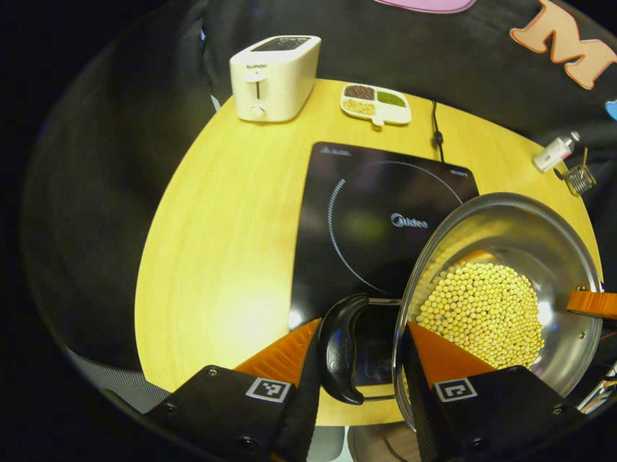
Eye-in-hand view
the surface at [421, 128] / the surface at [515, 93] distance	33.4 cm
the surface at [421, 128]/the surface at [283, 73] closer to camera	the surface at [283, 73]
point-to-point distance the surface at [283, 73]–the surface at [452, 244]	36.1 cm
the surface at [368, 223] distance to camera	25.7 cm
the surface at [453, 104] depth estimate	43.7 cm
the surface at [433, 350] vs the surface at [515, 93] farther	the surface at [515, 93]
